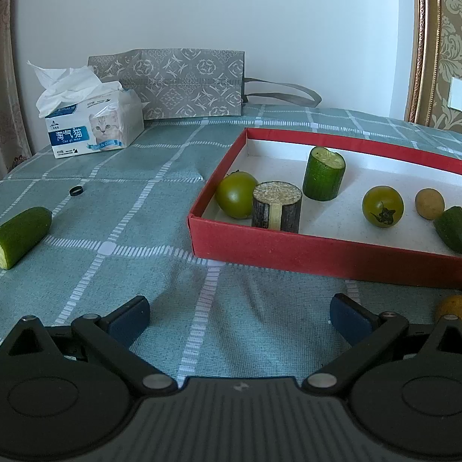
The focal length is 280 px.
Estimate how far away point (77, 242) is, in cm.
20.4
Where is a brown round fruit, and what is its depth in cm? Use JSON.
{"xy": [429, 202], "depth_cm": 21.6}
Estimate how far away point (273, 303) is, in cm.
16.1
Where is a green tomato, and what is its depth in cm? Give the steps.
Location: (234, 196)
Endpoints: (230, 216), (240, 171)
Apparent span = √((240 - 230)² + (216 - 171)²) = 46 px
Real span ≈ 3.5 cm
Depth = focal length · real span / apparent span = 280 · 3.5 / 46 = 21.3 cm
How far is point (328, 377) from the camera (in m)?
0.06
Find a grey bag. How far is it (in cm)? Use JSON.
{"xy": [185, 82], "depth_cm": 42.7}
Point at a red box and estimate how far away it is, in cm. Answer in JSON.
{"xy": [223, 241], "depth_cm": 17.4}
